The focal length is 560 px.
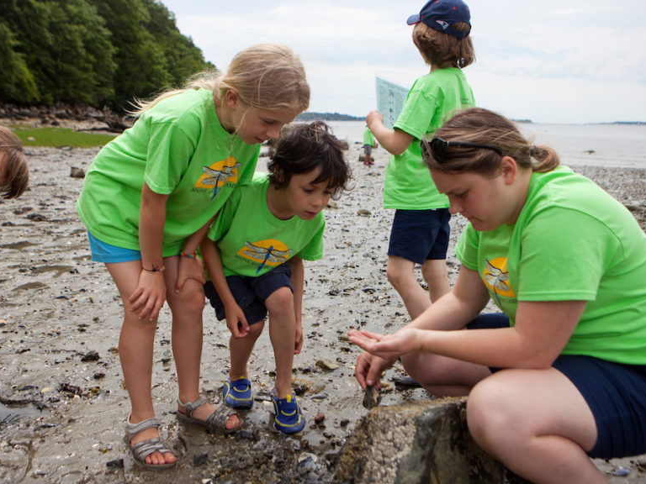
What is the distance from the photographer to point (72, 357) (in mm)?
3529

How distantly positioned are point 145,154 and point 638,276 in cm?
212

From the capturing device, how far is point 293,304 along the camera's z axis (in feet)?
10.1

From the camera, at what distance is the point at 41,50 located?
160ft

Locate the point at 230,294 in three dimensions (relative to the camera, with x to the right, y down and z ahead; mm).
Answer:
(-486, 274, 2914)

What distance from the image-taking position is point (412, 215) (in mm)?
3496

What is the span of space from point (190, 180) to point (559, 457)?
1854 millimetres

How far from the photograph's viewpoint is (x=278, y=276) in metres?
2.97

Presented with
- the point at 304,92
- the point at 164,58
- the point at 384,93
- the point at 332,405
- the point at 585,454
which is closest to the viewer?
the point at 585,454

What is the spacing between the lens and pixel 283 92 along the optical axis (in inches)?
96.5

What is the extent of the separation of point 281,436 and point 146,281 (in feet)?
3.42

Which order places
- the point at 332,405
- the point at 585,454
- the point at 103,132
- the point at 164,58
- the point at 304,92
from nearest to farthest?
the point at 585,454 → the point at 304,92 → the point at 332,405 → the point at 103,132 → the point at 164,58

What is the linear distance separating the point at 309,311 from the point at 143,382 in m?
2.06

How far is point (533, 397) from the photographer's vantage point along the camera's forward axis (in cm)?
189

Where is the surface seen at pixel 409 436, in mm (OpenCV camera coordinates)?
(292, 661, 1922)

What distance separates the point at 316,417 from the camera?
9.83 ft

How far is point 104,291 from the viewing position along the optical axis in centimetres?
477

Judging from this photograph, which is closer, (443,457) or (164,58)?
(443,457)

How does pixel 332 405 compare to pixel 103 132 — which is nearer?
pixel 332 405

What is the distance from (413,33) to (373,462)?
106 inches

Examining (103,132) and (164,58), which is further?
(164,58)

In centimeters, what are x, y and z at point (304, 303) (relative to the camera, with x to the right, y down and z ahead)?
(-16, 52, 476)

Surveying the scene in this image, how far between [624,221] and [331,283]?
11.7ft
